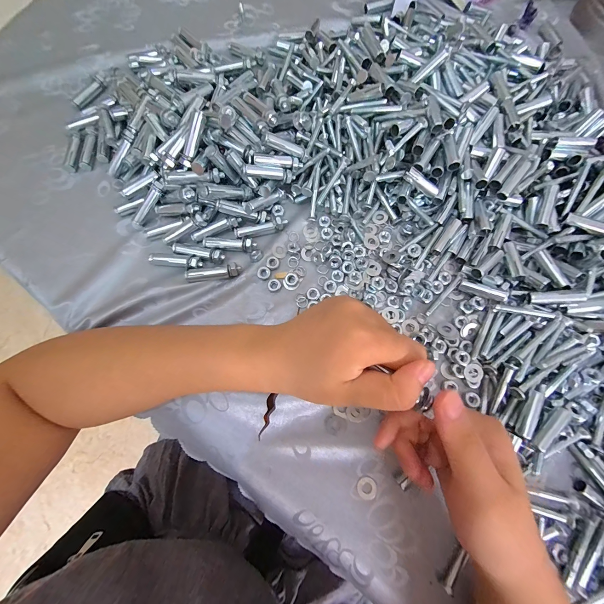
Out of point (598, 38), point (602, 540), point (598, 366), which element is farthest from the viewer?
point (598, 38)

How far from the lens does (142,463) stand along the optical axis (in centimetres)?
40.2

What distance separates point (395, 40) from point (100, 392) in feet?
1.469

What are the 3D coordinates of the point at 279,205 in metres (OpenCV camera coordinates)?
(-0.024, -0.106, 0.297)

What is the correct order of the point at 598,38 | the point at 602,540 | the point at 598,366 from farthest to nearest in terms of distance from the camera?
the point at 598,38 > the point at 598,366 > the point at 602,540

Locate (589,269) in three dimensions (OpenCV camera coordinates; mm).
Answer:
(265, -30, 250)

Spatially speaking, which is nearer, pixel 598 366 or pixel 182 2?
pixel 598 366

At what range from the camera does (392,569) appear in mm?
214

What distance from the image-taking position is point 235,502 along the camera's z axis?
0.357 meters

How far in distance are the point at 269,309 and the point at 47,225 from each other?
0.893 feet

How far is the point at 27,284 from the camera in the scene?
0.909ft

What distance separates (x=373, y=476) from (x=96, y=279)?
12.83 inches

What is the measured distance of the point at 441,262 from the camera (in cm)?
27.4

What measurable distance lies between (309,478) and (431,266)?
0.229 metres

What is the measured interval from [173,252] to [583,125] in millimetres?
458

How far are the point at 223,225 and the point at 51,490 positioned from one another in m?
1.164

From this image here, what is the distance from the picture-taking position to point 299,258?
0.934ft

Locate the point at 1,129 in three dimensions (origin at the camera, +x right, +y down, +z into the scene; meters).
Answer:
(-0.374, -0.214, 0.338)

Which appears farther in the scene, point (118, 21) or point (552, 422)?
point (118, 21)

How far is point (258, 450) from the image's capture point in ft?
0.776

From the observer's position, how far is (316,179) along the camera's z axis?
28.4 centimetres

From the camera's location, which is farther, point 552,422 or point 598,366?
point 598,366

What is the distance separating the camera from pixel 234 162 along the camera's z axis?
10.77 inches
